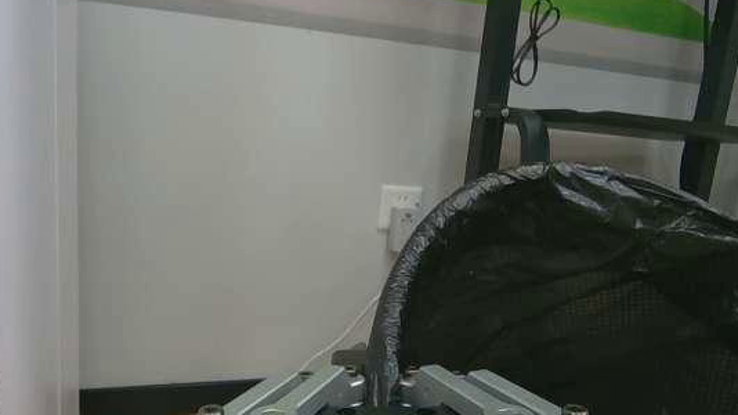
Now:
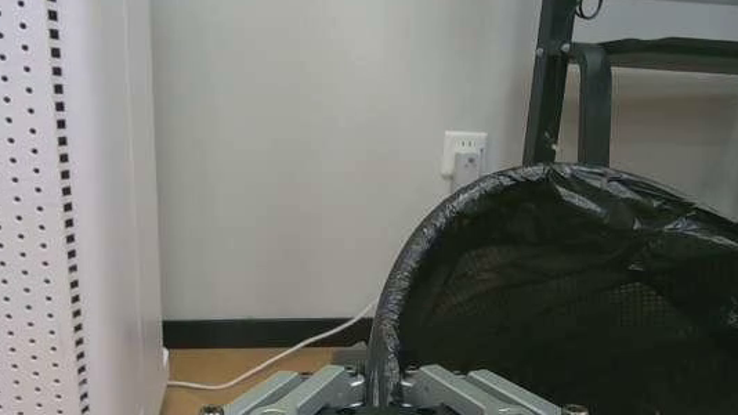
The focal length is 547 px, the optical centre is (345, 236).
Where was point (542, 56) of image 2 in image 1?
[480, 117]
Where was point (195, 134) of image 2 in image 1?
[116, 185]
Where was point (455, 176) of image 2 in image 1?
[391, 230]
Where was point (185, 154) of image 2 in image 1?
[104, 206]
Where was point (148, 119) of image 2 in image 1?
[72, 180]
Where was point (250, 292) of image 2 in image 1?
[175, 355]
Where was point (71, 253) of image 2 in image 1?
out of view
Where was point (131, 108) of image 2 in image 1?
[58, 175]
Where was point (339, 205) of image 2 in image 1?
[273, 260]
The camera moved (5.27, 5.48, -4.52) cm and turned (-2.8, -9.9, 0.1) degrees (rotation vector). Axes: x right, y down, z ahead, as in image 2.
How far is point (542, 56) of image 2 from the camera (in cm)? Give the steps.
Match in image 1: (480, 117)
Lens distortion: small
Corrected for the turn = (480, 117) rotated by (2.8, 9.9, -0.1) degrees = (588, 80)
Disparity in x = 588 - 542 = 46 px
Pixels from centre = 588 - 345 = 243 px
Depth = (focal length * move right - pixels from centre * move ahead) / disparity = (547 * 5.27 - 243 * (-4.52)) / 46 = (2882.69 - (-1098.36)) / 46 = 3981.05 / 46 = 86.5 cm
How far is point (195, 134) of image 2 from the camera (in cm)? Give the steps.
Match in image 1: (116, 185)
Lens distortion: small
Corrected for the turn = (116, 185) rotated by (2.8, 9.9, -0.1) degrees = (220, 162)
Disparity in y = 162 - 134 = 28 px
Pixels from centre = 162 - 236 = -74 px
Depth = (focal length * move down - pixels from centre * move ahead) / disparity = (547 * 5.48 - (-74) * (-4.52)) / 28 = (2997.56 - 334.48) / 28 = 2663.08 / 28 = 95.1 cm
